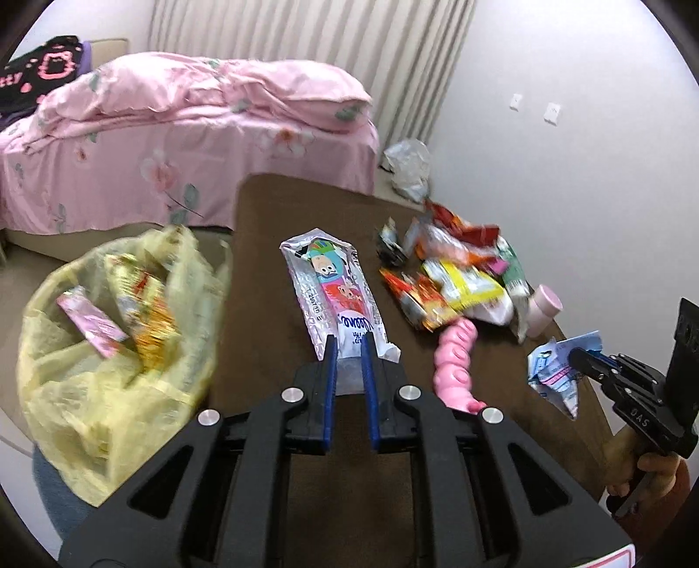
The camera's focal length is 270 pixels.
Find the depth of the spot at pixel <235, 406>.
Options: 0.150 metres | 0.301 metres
0.150 metres
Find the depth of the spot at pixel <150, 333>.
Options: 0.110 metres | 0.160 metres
0.160 metres
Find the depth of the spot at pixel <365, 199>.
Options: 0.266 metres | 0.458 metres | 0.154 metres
0.458 metres
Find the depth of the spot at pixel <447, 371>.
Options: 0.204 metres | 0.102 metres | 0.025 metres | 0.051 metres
0.204 metres
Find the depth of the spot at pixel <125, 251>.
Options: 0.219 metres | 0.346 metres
0.219 metres
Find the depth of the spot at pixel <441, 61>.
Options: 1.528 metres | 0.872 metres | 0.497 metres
1.528 metres
